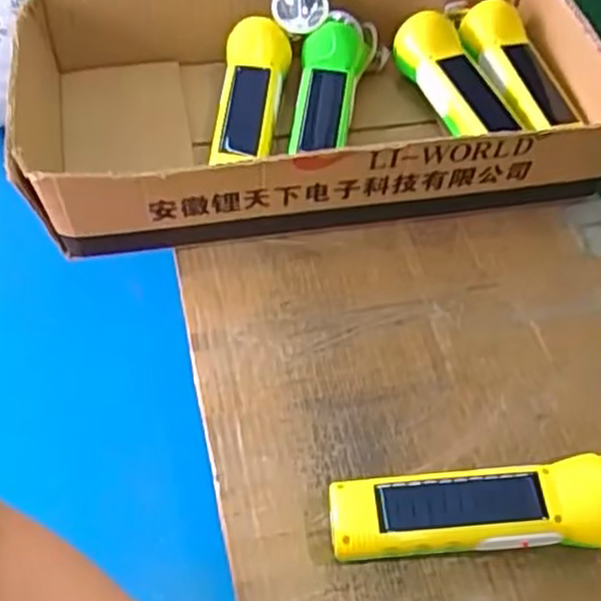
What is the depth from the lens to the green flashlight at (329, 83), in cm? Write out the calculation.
Edges: (339, 13), (320, 152)
True span across the line of sight: about 11.5 cm
Apparent span = sqrt((339 - 320)^2 + (152 - 13)^2) = 140 px
Focal length: about 720 px
Distance = focal length * true span / apparent span = 720 * 11.5 / 140 = 59.1 cm
